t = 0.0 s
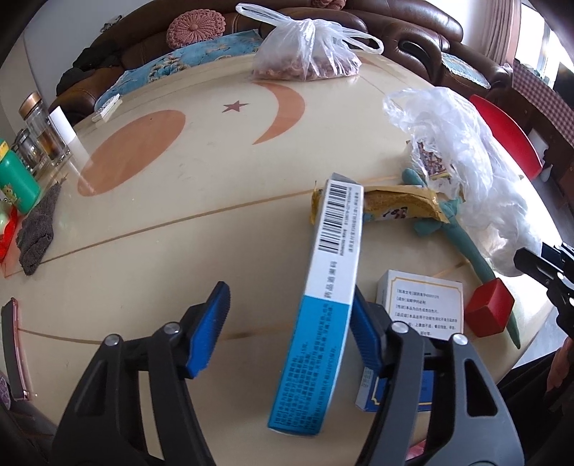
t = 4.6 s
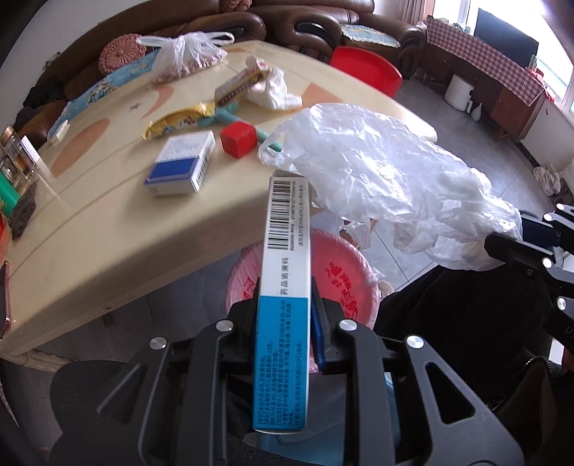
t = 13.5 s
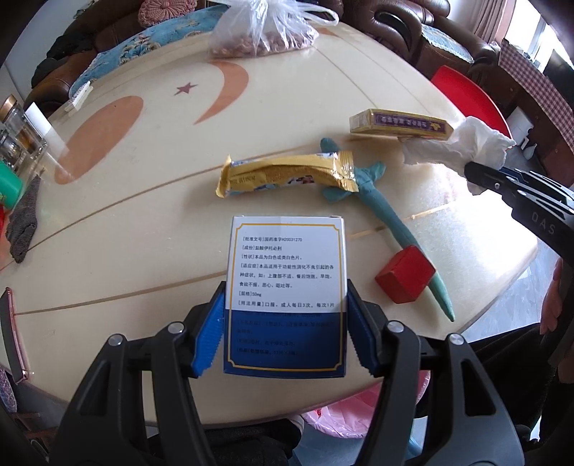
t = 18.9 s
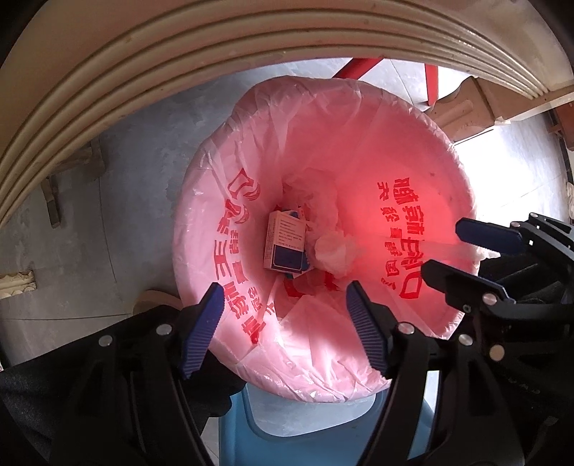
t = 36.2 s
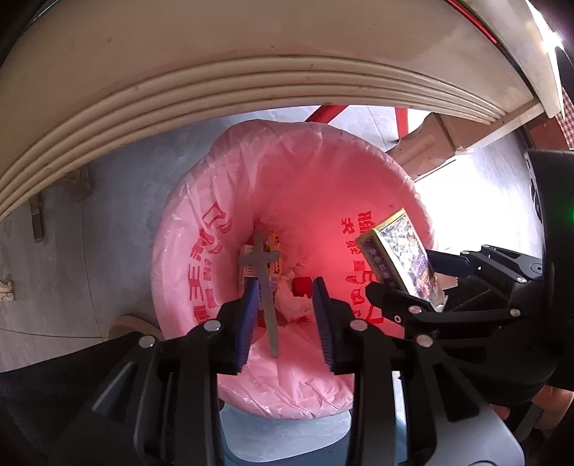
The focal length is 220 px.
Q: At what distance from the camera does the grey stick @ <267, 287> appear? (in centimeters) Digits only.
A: 30
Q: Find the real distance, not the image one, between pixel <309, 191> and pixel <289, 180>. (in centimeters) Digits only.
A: 4
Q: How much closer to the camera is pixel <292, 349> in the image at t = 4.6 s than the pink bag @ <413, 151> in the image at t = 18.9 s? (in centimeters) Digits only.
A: 11
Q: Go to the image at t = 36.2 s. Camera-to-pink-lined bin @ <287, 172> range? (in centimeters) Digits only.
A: 22
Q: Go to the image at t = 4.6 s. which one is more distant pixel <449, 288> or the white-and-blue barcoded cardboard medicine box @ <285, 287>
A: pixel <449, 288>
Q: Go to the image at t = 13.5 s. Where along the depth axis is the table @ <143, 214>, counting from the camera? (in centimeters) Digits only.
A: 18
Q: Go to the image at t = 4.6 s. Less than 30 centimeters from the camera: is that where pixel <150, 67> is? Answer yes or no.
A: No.
